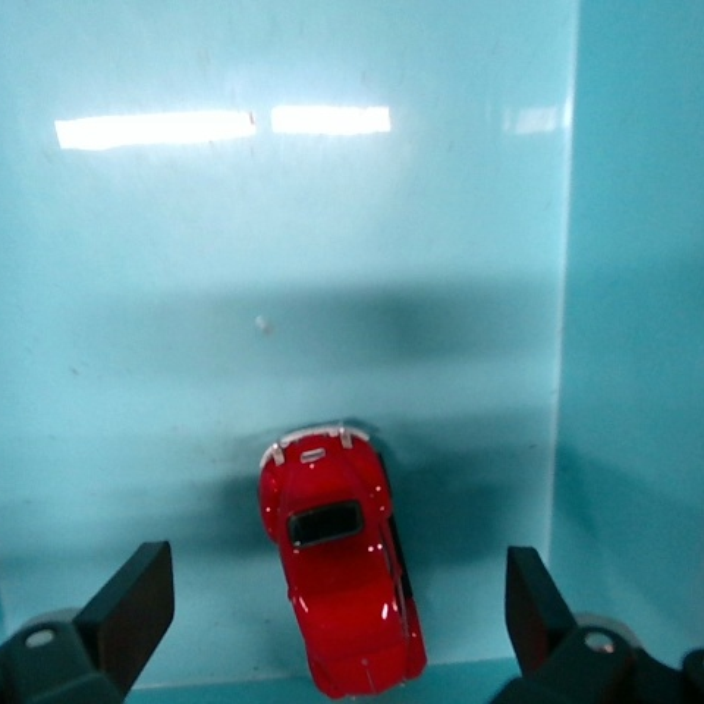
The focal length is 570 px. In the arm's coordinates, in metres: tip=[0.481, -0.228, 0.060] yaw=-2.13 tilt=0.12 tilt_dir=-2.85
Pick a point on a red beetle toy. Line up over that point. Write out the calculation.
Red beetle toy: pixel (345, 602)
Spot straight below the gripper: (342, 524)
Offset right in the picture ~ 0.000 m
Offset up in the picture ~ -0.028 m
Picture right, in the arm's axes = (cos(yaw), sin(yaw)) = (cos(-2.13), sin(-2.13)) = (-0.531, -0.848)
Picture up, in the arm's axes = (-sin(yaw), cos(yaw)) = (0.848, -0.531)
Move = offset right * picture right + offset up * picture up = 0.000 * (-0.531, -0.848) + (-0.028) * (0.848, -0.531) = (-0.024, 0.015) m
New position = tip + move = (0.481, -0.228) + (-0.024, 0.015) = (0.457, -0.213) m
Length of the move = sqrt((-0.024)**2 + 0.015**2) = 0.028 m
Already lined up (within 0.02 m)? 0.028 >= 0.02, so no
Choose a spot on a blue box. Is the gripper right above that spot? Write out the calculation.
Blue box: pixel (672, 295)
Spot straight below the gripper: (342, 524)
Offset right in the picture ~ 0.091 m
Offset up in the picture ~ 0.075 m
Picture right, in the arm's axes = (cos(yaw), sin(yaw)) = (cos(-2.13), sin(-2.13)) = (-0.531, -0.848)
Picture up, in the arm's axes = (-sin(yaw), cos(yaw)) = (0.848, -0.531)
Move = offset right * picture right + offset up * picture up = 0.091 * (-0.531, -0.848) + 0.075 * (0.848, -0.531) = (0.015, -0.117) m
New position = tip + move = (0.481, -0.228) + (0.015, -0.117) = (0.496, -0.345) m
Length of the move = sqrt(0.015**2 + (-0.117)**2) = 0.118 m
Lined up (within 0.02 m)? 0.118 >= 0.02, so no
